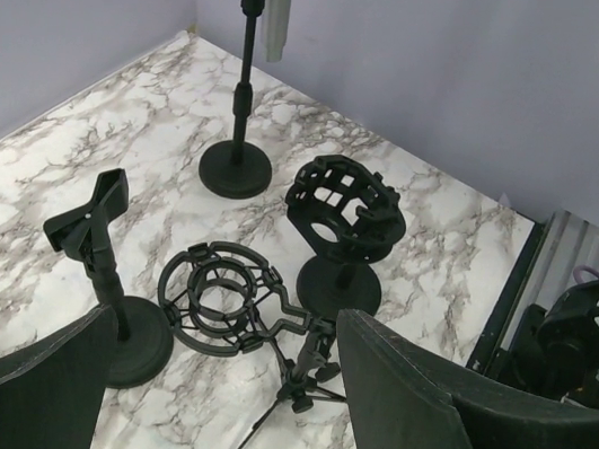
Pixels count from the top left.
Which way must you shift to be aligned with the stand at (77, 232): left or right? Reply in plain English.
Relative to the end effector, the stand at (77, 232) falls on the left.
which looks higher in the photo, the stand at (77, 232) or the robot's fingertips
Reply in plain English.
The stand at (77, 232) is higher in the photo.
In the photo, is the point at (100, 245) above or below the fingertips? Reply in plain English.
In the photo, the point at (100, 245) is above the fingertips.
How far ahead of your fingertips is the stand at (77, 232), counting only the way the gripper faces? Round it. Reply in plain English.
Along where the gripper points, the separation between its tips and the stand at (77, 232) is 0.14m.
